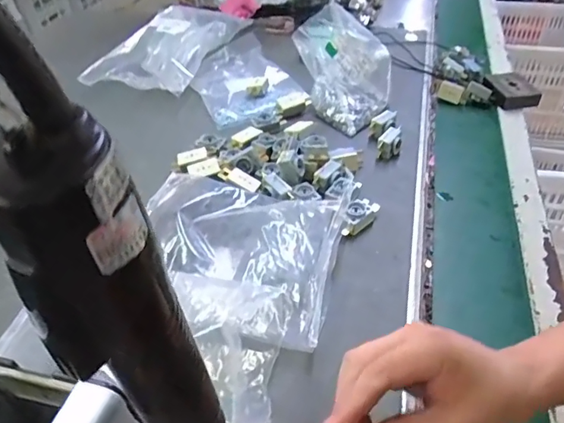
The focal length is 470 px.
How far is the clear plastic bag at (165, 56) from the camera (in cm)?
78.2
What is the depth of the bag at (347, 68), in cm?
67.3
